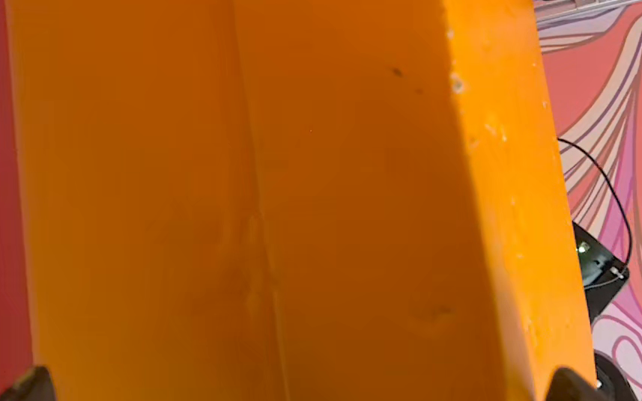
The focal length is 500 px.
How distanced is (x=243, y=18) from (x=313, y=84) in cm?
2.0

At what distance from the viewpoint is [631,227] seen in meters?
0.728

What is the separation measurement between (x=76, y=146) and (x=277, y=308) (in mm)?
60

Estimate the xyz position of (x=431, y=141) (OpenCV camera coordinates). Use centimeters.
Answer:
(1.8, -1.0, 8.4)

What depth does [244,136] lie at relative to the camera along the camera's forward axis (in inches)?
3.85

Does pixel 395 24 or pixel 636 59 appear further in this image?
pixel 636 59

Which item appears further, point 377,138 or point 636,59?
point 636,59

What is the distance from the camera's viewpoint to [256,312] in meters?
0.100

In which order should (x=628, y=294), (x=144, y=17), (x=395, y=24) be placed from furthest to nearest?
(x=628, y=294) > (x=144, y=17) > (x=395, y=24)

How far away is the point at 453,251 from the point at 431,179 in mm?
11

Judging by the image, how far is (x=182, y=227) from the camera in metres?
0.105

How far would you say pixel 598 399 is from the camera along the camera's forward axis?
3.61 inches

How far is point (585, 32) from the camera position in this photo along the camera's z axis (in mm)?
764

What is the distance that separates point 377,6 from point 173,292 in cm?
6.8

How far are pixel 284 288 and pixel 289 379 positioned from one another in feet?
0.051

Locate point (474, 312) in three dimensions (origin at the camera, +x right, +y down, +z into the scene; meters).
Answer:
(0.024, 0.016, 0.085)

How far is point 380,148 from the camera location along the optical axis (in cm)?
8.7

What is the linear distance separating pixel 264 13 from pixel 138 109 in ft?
0.120

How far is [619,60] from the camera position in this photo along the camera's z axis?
2.439ft

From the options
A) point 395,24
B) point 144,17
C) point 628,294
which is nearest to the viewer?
point 395,24

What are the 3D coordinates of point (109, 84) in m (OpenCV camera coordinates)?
(-0.048, -0.025, 0.110)

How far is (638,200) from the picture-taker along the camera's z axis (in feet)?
2.382
